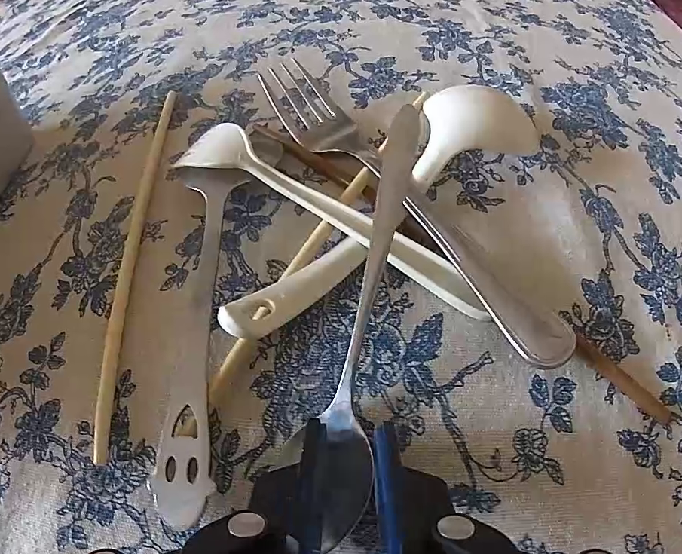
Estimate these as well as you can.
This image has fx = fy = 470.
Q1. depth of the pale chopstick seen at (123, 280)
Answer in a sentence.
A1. The pale chopstick seen at (123, 280) is at a depth of 0.159 m.

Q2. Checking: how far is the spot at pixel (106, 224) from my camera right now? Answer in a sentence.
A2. The estimated depth of the spot at pixel (106, 224) from the camera is 0.181 m.

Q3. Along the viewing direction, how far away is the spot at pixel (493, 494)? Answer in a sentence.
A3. The distance from the camera to the spot at pixel (493, 494) comes out to 0.115 m.

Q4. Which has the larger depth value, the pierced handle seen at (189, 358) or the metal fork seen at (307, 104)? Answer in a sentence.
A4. Seen from the camera, of the pierced handle seen at (189, 358) and the metal fork seen at (307, 104) the further one is the metal fork.

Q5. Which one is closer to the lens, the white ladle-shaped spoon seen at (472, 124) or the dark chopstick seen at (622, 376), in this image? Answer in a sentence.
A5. In the comparison between the white ladle-shaped spoon seen at (472, 124) and the dark chopstick seen at (622, 376), the closer to the camera is the dark chopstick.

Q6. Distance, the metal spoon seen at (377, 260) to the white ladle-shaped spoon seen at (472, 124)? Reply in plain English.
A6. Straight-line distance, the metal spoon seen at (377, 260) to the white ladle-shaped spoon seen at (472, 124): 0.071 m.

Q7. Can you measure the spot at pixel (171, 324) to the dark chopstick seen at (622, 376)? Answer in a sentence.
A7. The segment joining the spot at pixel (171, 324) and the dark chopstick seen at (622, 376) has a length of 0.153 m.

